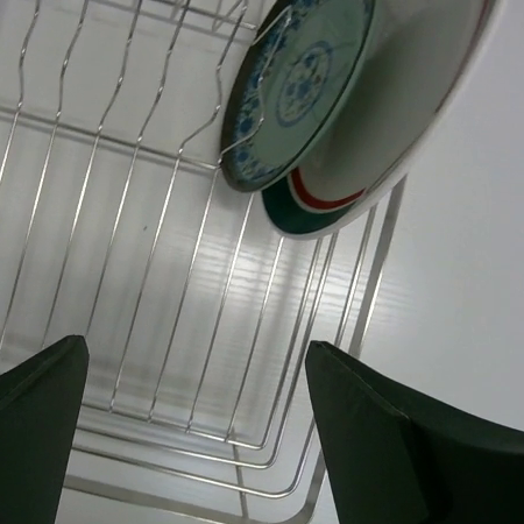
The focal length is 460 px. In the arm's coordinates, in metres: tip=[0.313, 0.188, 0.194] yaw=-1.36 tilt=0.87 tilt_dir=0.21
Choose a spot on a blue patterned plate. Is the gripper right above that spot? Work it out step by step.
Blue patterned plate: at (299, 82)
Spot straight below the gripper: (195, 317)
Gap right in the image ≈ 0.065 m
Gap up in the image ≈ 0.148 m
Image right, in the arm's axes = (cos(yaw), sin(yaw)) = (cos(-1.36), sin(-1.36)) = (0.209, -0.978)
Image up, in the arm's axes = (-sin(yaw), cos(yaw)) = (0.978, 0.209)
Move = gap right * image right + gap up * image up = 0.065 * (0.209, -0.978) + 0.148 * (0.978, 0.209) = (0.158, -0.033) m
Goal = tip + move = (0.313, 0.188) + (0.158, -0.033) = (0.471, 0.155) m
Distance to move = sqrt(0.158^2 + (-0.033)^2) = 0.161 m
Lined up (within 0.02 m)? 0.161 >= 0.02, so no
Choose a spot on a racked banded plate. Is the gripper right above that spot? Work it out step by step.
Racked banded plate: at (415, 94)
Spot straight below the gripper: (195, 317)
Gap right in the image ≈ 0.099 m
Gap up in the image ≈ 0.107 m
Image right, in the arm's axes = (cos(yaw), sin(yaw)) = (cos(-1.36), sin(-1.36)) = (0.209, -0.978)
Image up, in the arm's axes = (-sin(yaw), cos(yaw)) = (0.978, 0.209)
Move = gap right * image right + gap up * image up = 0.099 * (0.209, -0.978) + 0.107 * (0.978, 0.209) = (0.125, -0.074) m
Goal = tip + move = (0.313, 0.188) + (0.125, -0.074) = (0.438, 0.114) m
Distance to move = sqrt(0.125^2 + (-0.074)^2) = 0.145 m
Lined up (within 0.02 m)? 0.145 >= 0.02, so no
